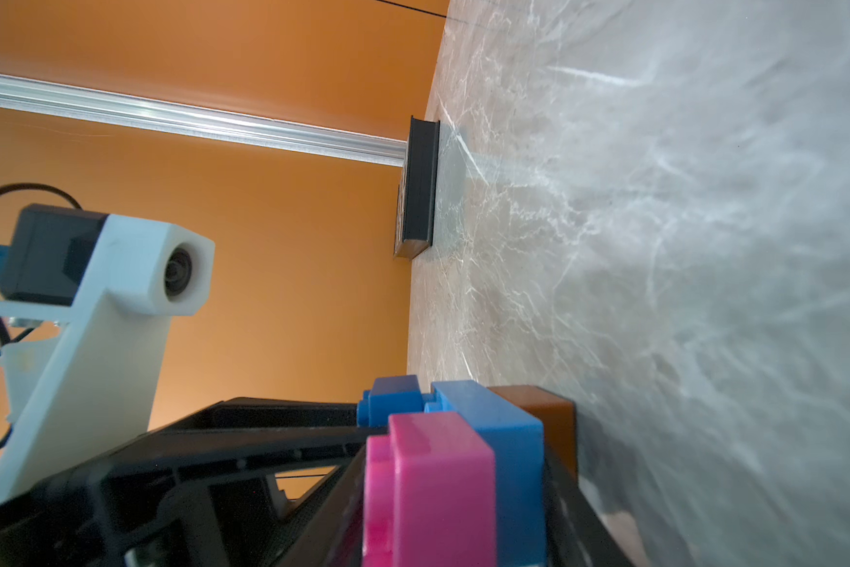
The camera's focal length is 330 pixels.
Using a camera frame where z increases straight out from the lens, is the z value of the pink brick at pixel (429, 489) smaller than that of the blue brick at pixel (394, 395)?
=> Yes.
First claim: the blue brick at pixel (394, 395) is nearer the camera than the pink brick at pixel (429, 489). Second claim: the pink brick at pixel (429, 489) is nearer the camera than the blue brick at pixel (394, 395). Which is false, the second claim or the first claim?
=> The first claim.
